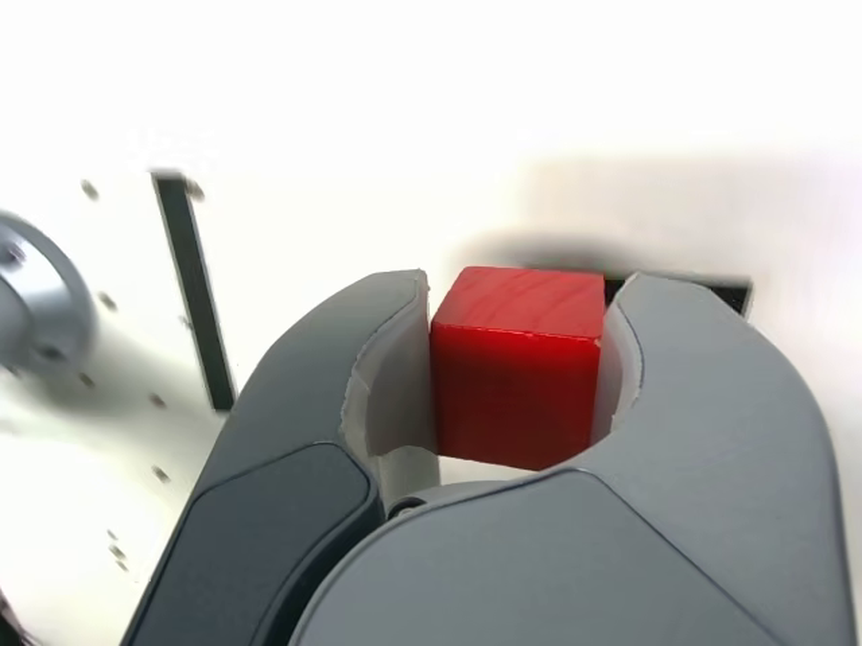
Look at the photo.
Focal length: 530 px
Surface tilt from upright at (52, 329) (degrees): 55 degrees
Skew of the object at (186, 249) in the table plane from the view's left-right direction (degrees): 88 degrees
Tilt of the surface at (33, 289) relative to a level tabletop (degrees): 38 degrees
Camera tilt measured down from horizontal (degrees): 61 degrees
